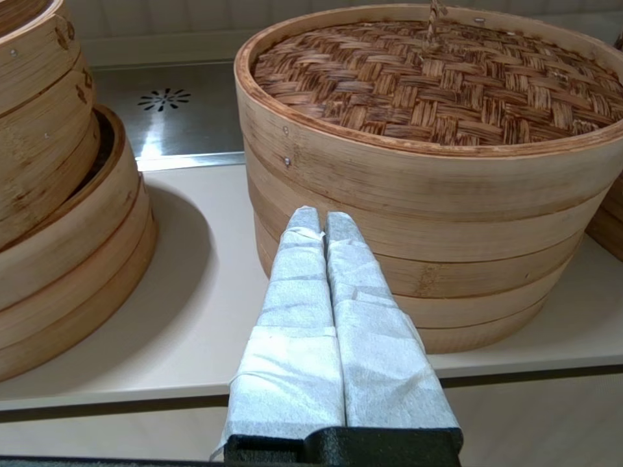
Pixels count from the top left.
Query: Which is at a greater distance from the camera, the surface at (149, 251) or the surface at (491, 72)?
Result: the surface at (149, 251)
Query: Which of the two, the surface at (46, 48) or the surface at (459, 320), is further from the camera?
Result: the surface at (459, 320)
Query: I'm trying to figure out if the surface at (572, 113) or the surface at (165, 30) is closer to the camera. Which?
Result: the surface at (572, 113)
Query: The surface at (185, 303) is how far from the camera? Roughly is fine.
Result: 0.34 metres
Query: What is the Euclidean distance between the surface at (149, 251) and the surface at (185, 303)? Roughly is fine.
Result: 0.07 metres
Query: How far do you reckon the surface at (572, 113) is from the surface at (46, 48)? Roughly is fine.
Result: 0.31 metres
